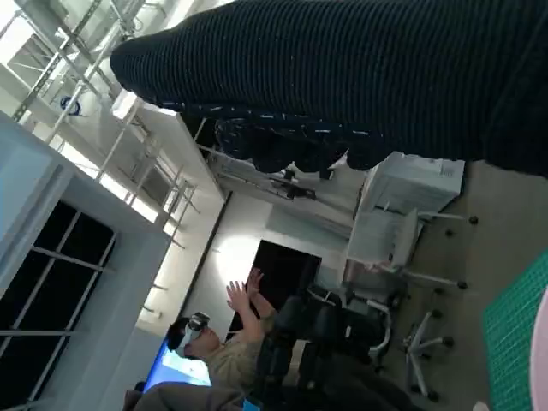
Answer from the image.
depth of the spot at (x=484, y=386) Estimated at 58.9 inches.
